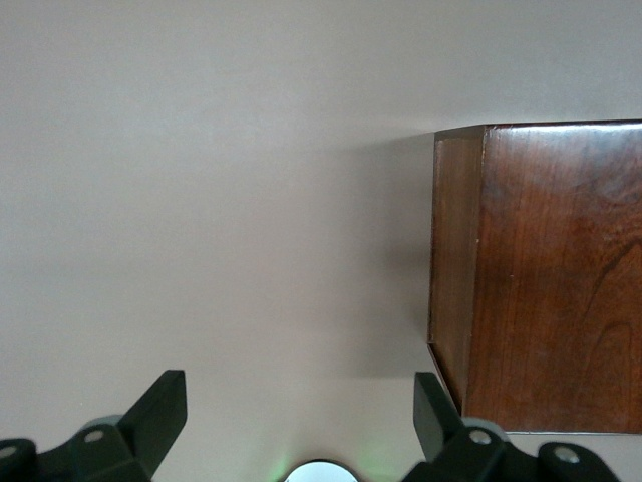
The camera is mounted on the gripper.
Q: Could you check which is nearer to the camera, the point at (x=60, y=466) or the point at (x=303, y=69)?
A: The point at (x=60, y=466).
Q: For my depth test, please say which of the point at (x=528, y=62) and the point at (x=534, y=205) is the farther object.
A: The point at (x=528, y=62).
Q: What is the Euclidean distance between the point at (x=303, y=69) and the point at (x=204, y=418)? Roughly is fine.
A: 63 cm.
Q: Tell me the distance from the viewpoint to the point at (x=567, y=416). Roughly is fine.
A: 44 cm.
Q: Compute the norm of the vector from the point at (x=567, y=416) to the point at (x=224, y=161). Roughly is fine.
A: 57 cm.
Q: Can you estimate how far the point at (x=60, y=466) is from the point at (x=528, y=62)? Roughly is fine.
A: 65 cm.
